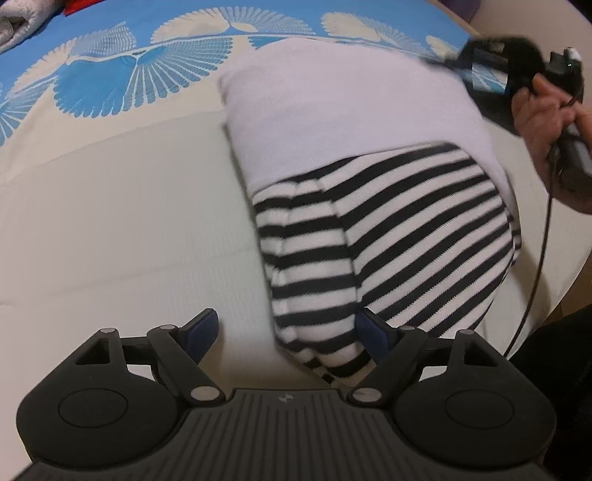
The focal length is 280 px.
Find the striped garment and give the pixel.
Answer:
(370, 237)

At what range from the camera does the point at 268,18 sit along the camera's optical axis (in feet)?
1.220

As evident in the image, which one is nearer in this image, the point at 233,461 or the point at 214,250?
the point at 233,461

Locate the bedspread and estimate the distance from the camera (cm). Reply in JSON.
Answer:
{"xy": [111, 222], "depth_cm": 19.2}

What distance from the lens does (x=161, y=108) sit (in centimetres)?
24.7

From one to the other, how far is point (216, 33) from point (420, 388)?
487 mm

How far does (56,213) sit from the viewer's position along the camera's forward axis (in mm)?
184

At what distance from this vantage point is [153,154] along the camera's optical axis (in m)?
0.223

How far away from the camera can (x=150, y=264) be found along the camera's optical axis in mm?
186

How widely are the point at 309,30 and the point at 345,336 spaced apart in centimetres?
48.5

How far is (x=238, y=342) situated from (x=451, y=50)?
82.6cm

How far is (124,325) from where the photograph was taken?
166 mm

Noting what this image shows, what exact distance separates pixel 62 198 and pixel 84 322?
122mm

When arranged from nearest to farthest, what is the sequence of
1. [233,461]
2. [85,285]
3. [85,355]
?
[233,461], [85,355], [85,285]

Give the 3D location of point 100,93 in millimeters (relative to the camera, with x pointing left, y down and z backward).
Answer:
(236, -193, -244)

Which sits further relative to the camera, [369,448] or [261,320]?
[261,320]

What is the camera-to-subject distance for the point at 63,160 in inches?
8.02

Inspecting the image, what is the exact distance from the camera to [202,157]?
0.229 metres

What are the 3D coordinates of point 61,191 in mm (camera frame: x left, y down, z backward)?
(217, -53, -192)
